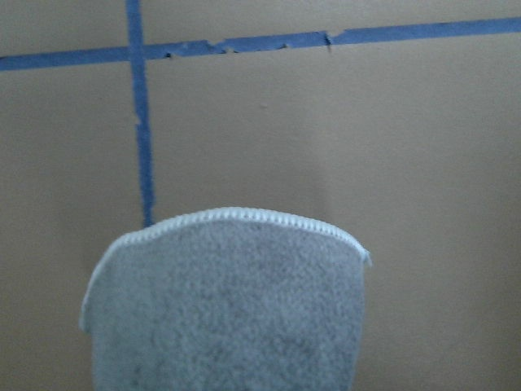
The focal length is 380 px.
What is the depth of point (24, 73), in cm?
27.3
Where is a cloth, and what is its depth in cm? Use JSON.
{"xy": [223, 299], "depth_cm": 12.7}
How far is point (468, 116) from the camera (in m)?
0.258
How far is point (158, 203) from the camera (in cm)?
26.7
